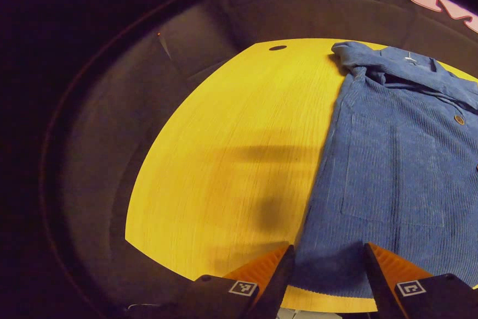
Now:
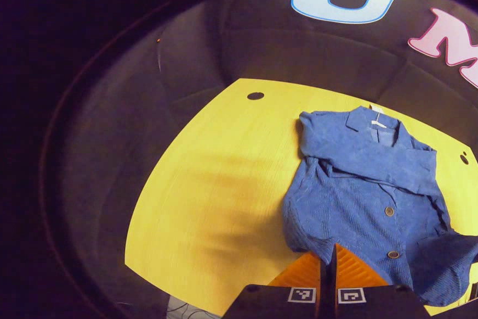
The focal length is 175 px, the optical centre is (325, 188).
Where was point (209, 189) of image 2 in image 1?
[234, 112]
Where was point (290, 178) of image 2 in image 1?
[337, 89]
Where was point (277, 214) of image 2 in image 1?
[331, 119]
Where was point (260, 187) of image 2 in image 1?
[302, 100]
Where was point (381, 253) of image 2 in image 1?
[469, 166]
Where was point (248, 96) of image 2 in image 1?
[269, 49]
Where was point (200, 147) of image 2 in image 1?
[223, 88]
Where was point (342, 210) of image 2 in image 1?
[411, 112]
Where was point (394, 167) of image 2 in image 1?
[447, 83]
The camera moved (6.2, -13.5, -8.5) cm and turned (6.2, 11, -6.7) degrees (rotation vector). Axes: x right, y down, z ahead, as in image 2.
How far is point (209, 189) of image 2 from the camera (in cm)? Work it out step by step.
Same point in image 1: (234, 112)
Lens distortion: too large to triangulate
Estimated depth ≈ 30.0 cm
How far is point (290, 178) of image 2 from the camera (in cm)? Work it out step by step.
Same point in image 1: (337, 89)
Lens distortion: too large to triangulate
Estimated depth ≈ 35.4 cm
